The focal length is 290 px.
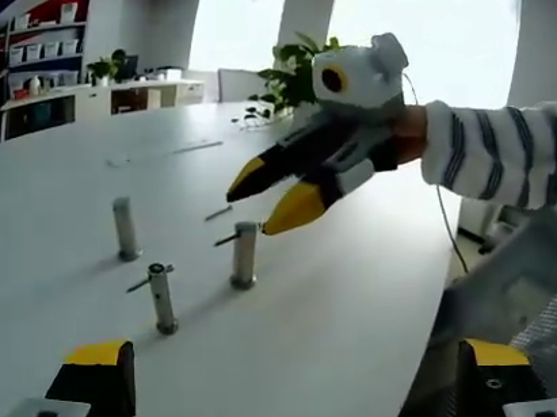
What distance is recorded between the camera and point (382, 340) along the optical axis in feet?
0.73

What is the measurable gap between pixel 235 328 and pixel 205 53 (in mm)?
4367

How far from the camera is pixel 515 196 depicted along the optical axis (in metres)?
0.23

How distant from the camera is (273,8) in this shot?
283.1cm

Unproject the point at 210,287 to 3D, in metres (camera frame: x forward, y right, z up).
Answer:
(0.260, -0.065, -0.074)

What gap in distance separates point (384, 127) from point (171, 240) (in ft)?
0.84

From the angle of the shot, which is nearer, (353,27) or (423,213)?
(423,213)

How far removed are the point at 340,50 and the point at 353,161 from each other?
10.0 centimetres

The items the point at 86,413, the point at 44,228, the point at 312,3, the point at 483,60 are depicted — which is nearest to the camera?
the point at 86,413

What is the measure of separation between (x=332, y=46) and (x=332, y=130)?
0.81m

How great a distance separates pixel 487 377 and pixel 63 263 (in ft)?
1.16

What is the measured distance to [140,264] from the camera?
0.890 ft

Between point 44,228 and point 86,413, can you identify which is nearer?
point 86,413

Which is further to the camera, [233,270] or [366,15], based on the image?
[366,15]

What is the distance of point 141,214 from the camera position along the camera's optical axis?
0.36 metres

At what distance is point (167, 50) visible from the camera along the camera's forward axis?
4.16 metres

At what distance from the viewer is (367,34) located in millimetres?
2255

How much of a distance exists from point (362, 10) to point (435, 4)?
0.72 metres

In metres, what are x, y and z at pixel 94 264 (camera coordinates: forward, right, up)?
(0.255, -0.196, -0.057)

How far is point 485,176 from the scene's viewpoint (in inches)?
9.05

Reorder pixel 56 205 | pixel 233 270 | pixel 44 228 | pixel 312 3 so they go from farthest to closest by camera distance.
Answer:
pixel 312 3, pixel 56 205, pixel 44 228, pixel 233 270

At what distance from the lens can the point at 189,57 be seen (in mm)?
3888

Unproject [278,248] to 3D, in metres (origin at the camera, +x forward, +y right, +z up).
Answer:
(0.334, 0.000, -0.047)
